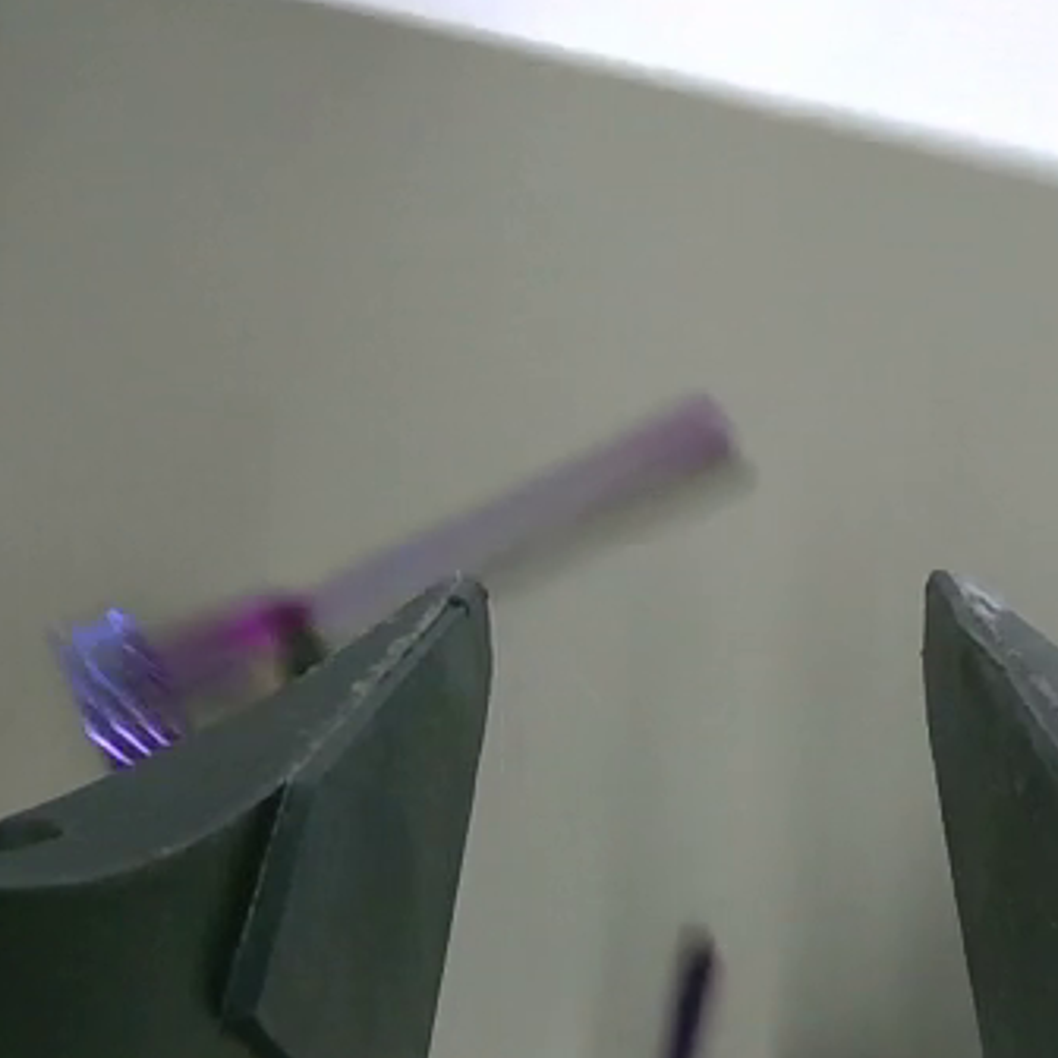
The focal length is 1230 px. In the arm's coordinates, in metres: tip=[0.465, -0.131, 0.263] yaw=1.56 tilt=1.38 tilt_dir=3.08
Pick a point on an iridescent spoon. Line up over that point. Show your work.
Iridescent spoon: at (143, 681)
Spot straight below the gripper: (502, 903)
Gap right in the picture ≈ -0.109 m
Gap up in the picture ≈ 0.055 m
Picture right, in the arm's axes = (cos(yaw), sin(yaw)) = (cos(1.56), sin(1.56)) = (0.011, 1.000)
Picture up, in the arm's axes = (-sin(yaw), cos(yaw)) = (-1.000, 0.011)
Move = gap right * picture right + gap up * picture up = -0.109 * (0.011, 1.000) + 0.055 * (-1.000, 0.011) = (-0.056, -0.108) m
Goal = tip + move = (0.465, -0.131) + (-0.056, -0.108) = (0.409, -0.239) m
Distance to move = sqrt((-0.056)^2 + (-0.108)^2) = 0.122 m
Already lined up (within 0.02 m)? 0.122 >= 0.02, so no
